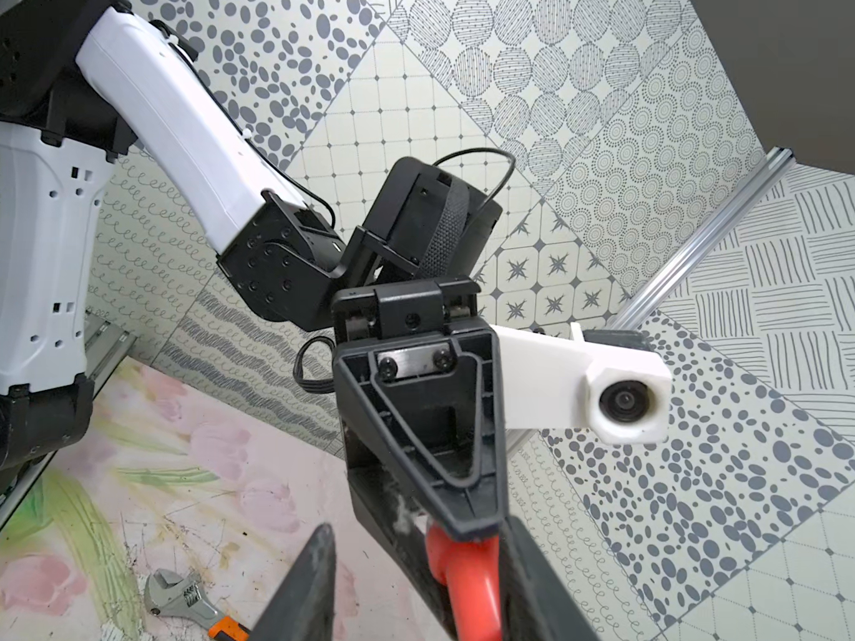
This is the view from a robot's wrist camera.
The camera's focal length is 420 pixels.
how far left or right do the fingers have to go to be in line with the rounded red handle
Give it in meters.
Right by 0.012 metres
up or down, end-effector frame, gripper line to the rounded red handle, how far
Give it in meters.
Down by 0.011 metres
